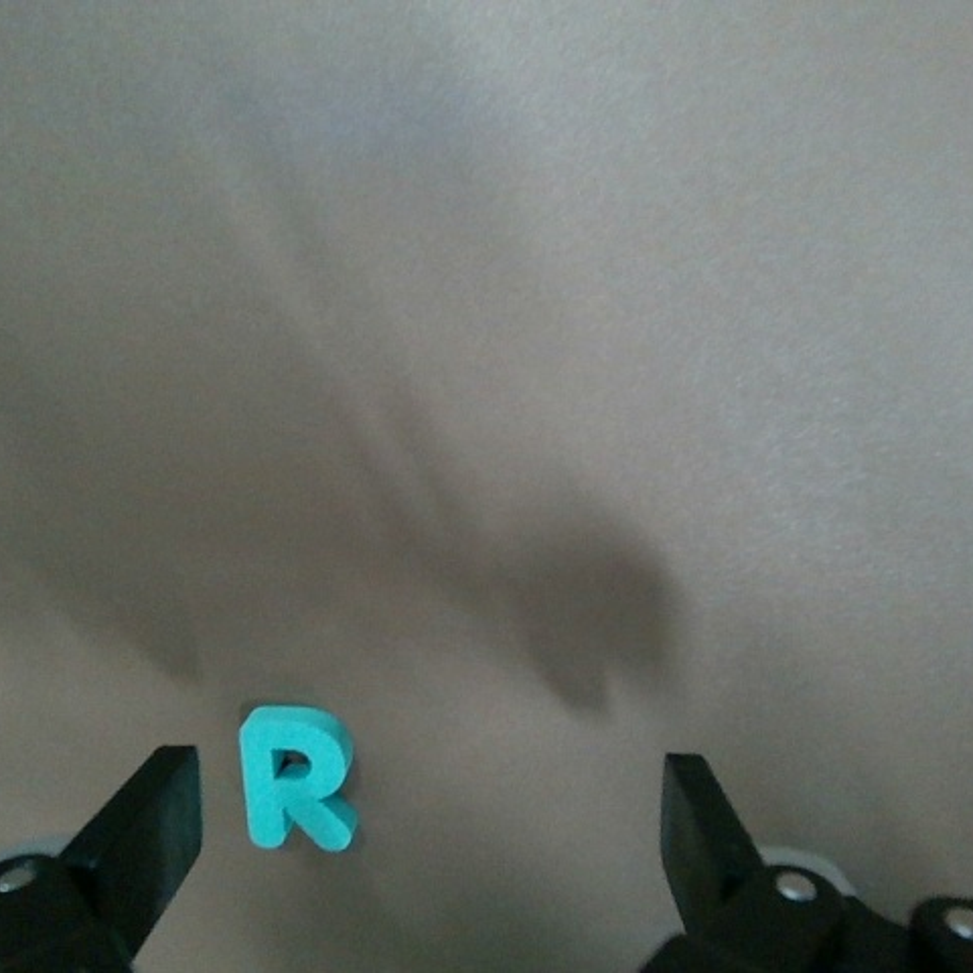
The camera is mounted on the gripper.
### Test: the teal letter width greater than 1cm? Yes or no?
Yes

